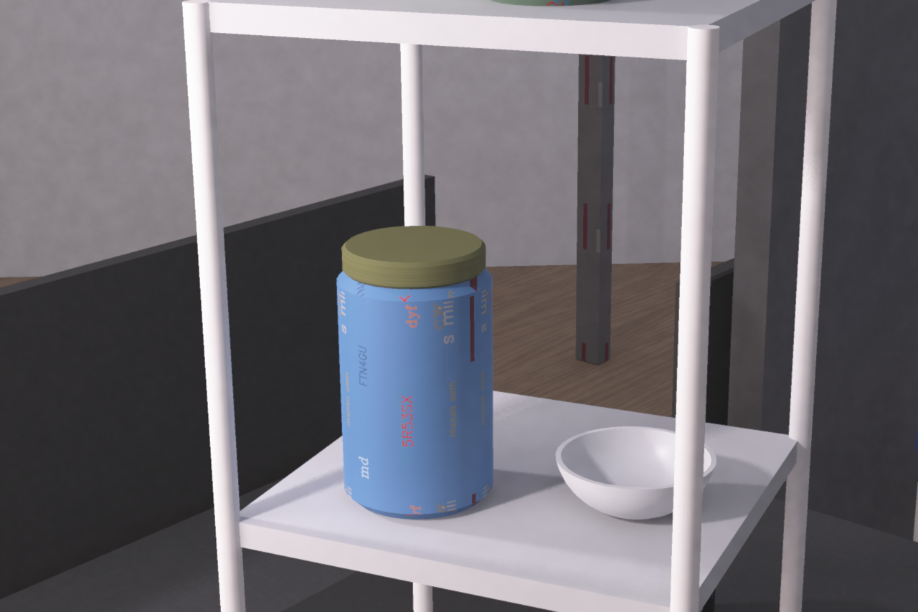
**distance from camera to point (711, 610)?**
54.2 inches

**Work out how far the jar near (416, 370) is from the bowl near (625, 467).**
6.0 inches

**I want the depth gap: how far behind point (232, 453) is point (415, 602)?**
10.9 inches

